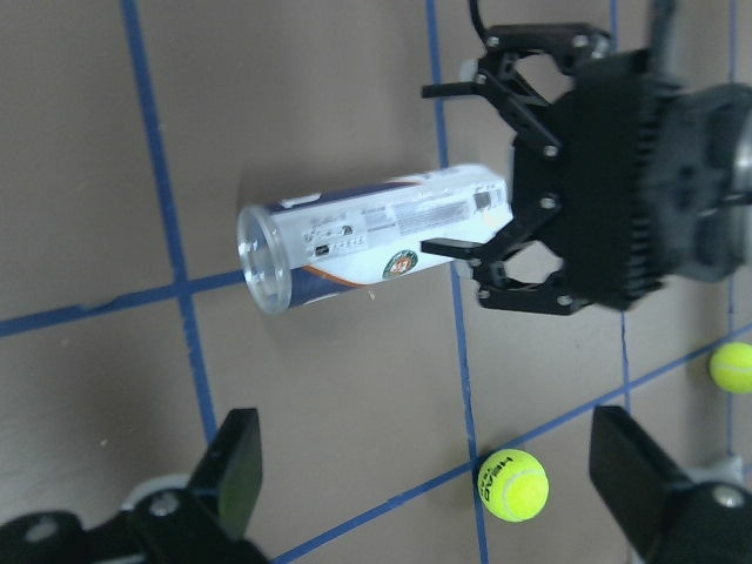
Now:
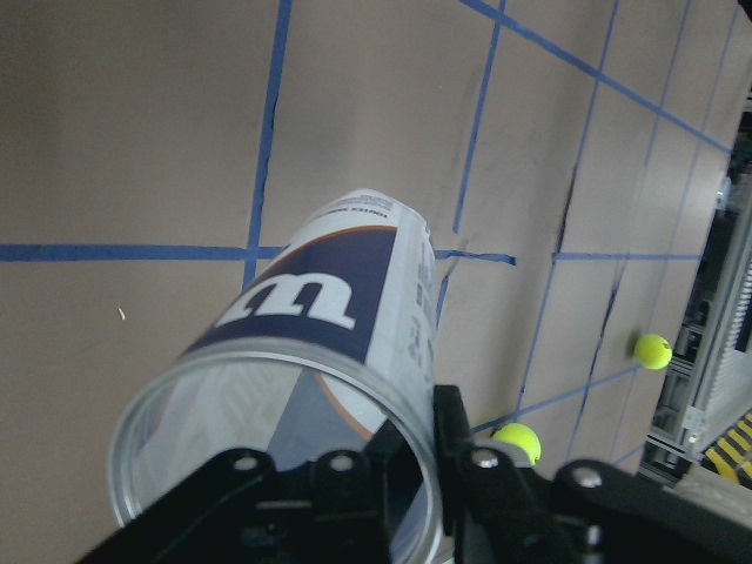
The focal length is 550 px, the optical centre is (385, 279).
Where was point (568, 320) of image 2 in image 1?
out of view
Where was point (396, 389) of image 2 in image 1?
moved
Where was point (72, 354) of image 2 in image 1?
[353, 333]
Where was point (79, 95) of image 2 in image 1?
[317, 147]
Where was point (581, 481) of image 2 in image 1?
on the gripper
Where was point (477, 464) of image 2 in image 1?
on the gripper
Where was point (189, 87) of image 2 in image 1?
[381, 118]
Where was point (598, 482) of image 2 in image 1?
on the gripper
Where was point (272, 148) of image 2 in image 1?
[448, 145]
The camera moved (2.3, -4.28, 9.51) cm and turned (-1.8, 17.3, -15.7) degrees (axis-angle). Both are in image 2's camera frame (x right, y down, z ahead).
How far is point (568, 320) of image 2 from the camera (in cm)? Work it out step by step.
In image 1: out of view, so can't triangulate
Depth ≈ 85.1 cm
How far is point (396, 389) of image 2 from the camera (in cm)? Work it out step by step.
In image 1: it moved, so can't triangulate
Depth ≈ 12.7 cm
